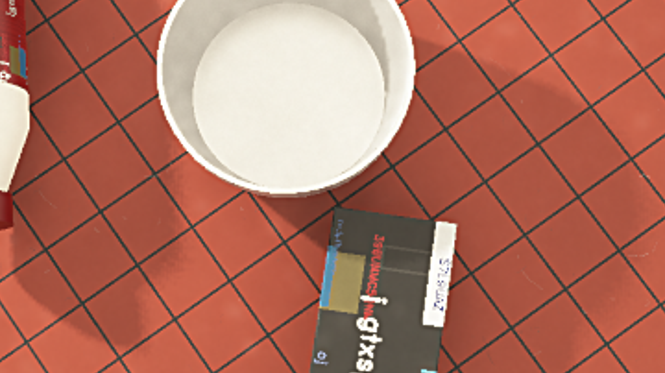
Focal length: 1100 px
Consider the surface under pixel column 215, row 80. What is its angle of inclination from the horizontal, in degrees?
0
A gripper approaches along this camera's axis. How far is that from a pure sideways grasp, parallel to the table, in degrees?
79
